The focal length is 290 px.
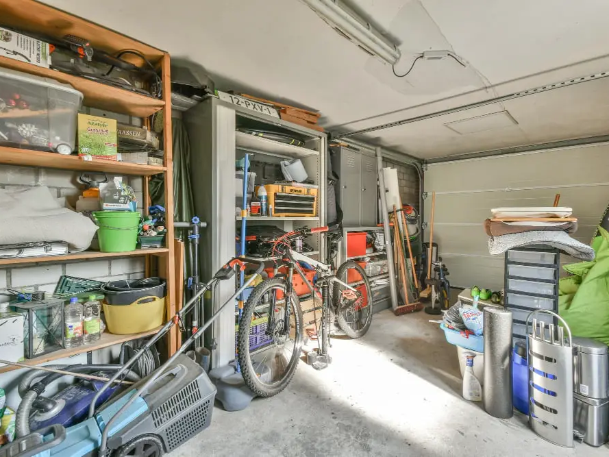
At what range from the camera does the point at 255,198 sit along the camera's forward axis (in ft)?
8.42

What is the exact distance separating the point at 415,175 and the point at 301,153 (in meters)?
2.95

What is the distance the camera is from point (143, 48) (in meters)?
1.76

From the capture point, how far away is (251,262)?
1787 millimetres

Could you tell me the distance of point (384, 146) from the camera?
435 centimetres

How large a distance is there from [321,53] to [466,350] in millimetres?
2214

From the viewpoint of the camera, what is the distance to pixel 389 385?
212 cm

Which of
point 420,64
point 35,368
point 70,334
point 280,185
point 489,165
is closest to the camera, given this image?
point 35,368

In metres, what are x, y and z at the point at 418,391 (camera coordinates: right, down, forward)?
(0.81, 1.14, 2.03)

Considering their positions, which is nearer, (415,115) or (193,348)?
(193,348)

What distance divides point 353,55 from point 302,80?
0.51 meters

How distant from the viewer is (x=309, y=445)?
1.56 meters

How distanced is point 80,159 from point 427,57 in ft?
6.96

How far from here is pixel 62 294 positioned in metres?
1.75

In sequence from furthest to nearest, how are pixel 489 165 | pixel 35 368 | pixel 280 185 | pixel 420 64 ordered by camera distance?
pixel 489 165, pixel 280 185, pixel 420 64, pixel 35 368

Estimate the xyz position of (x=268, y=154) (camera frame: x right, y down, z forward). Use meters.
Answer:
(-0.36, -0.77, 3.05)

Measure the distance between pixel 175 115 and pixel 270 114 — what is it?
767 millimetres

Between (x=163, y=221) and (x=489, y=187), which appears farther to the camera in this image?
(x=489, y=187)

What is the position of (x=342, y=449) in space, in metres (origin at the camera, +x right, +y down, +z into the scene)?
(0.20, 1.15, 1.53)

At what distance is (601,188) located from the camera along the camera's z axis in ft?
11.8

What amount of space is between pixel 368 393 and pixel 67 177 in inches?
94.4

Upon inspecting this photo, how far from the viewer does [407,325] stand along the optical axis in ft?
10.9

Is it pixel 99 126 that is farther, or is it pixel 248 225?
pixel 248 225
